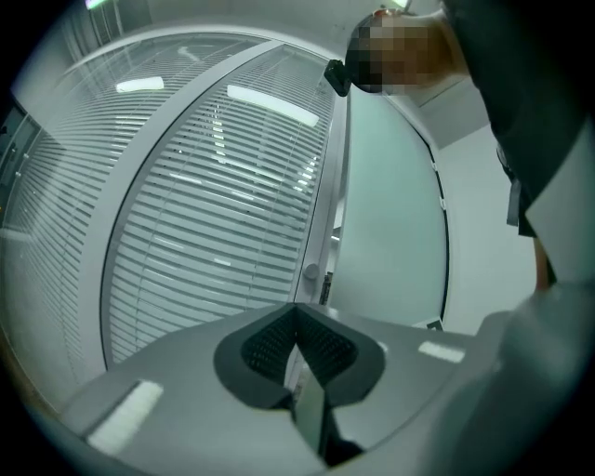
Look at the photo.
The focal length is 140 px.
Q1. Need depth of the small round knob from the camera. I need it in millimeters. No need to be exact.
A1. About 270 mm

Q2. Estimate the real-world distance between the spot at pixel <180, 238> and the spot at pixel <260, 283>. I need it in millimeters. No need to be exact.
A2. About 166 mm

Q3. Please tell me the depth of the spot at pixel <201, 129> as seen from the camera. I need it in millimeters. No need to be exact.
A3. About 239 mm

